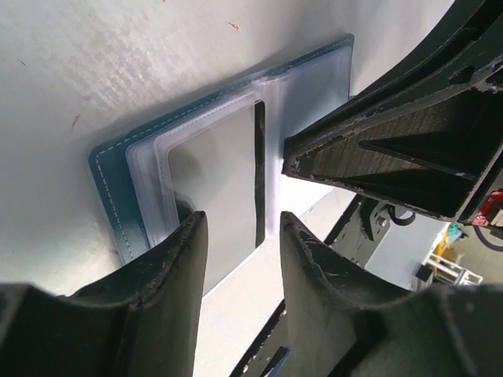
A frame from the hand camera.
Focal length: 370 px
Query: Compute the lateral displacement of the open card holder at (105, 173) from the center of the fingertips. I need it in cm. Positive means right.
Result: -4.6
Query: What lateral offset separates the grey card at (219, 173) from the gripper's fingertips (cm)? Count right as positive.
Result: -1.0
Query: Quick check: fingertips to the grey card at (219, 173), along the approach axis, how far (cm)?
Result: 2.5
Query: camera to the open card holder at (105, 173) distance pls
I need it in cm.
Result: 12.6
